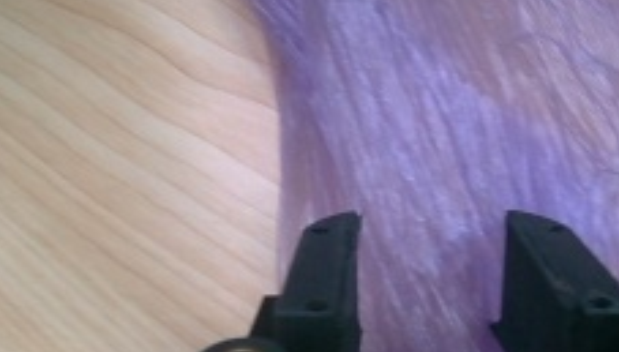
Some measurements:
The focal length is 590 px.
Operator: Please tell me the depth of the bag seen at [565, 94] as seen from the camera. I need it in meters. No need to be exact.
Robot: That's 0.17 m.
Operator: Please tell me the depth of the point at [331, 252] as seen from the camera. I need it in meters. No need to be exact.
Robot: That's 0.09 m.
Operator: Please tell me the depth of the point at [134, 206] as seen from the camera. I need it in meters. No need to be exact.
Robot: That's 0.15 m.
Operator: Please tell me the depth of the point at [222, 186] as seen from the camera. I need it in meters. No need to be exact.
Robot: That's 0.15 m.
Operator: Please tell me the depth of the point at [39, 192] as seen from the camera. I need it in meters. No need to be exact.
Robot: That's 0.15 m.
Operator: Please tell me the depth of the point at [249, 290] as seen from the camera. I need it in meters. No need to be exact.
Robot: That's 0.13 m.
